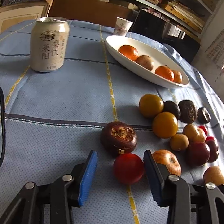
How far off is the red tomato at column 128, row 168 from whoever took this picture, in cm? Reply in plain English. Measured from the camera, the red tomato at column 128, row 168 is 11.0 centimetres away.
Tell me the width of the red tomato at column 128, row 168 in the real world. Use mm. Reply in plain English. Side to side, the width of the red tomato at column 128, row 168 is about 29 millimetres.
